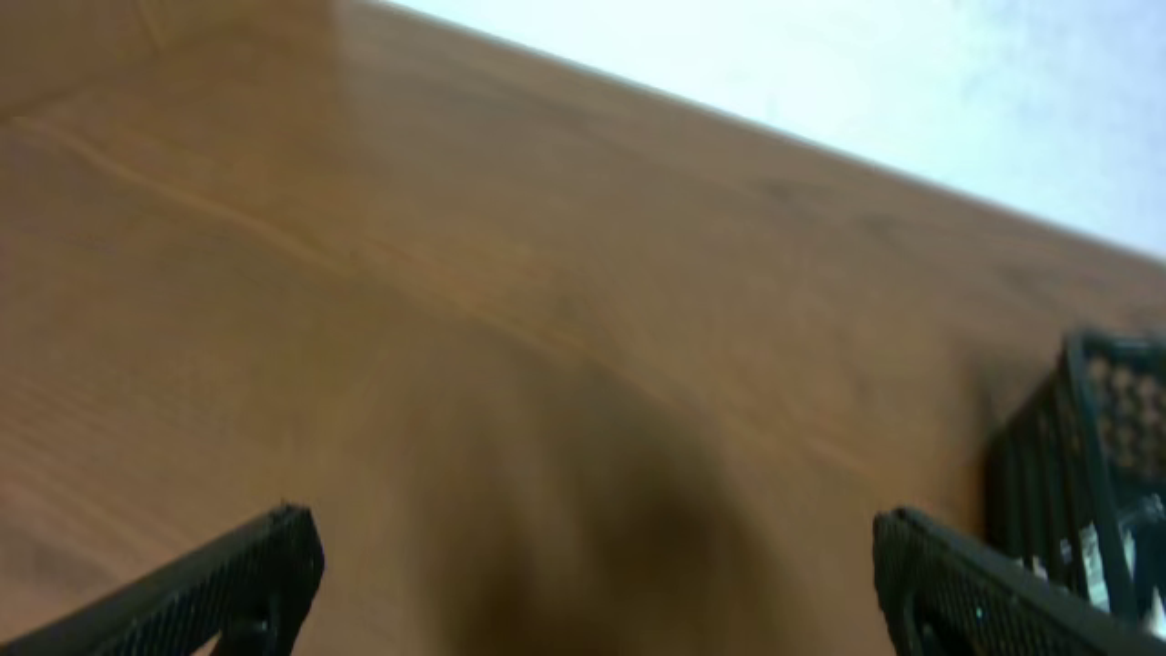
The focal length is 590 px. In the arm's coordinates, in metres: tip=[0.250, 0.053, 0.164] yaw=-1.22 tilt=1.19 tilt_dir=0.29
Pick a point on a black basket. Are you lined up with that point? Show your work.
Black basket: pixel (1094, 454)
Spot straight below the gripper: below the picture
Gap right in the picture ~ 0.235 m
Gap up in the picture ~ 0.090 m
Picture right, in the arm's axes = (cos(yaw), sin(yaw)) = (cos(-1.22), sin(-1.22)) = (0.344, -0.939)
Picture up, in the arm's axes = (-sin(yaw), cos(yaw)) = (0.939, 0.344)
Move = gap right * picture right + gap up * picture up = 0.235 * (0.344, -0.939) + 0.090 * (0.939, 0.344) = (0.165, -0.190) m
New position = tip + move = (0.250, 0.053) + (0.165, -0.190) = (0.415, -0.137) m
Length of the move = sqrt(0.165**2 + (-0.190)**2) = 0.252 m
Lined up (within 0.02 m)? 0.252 >= 0.02, so no
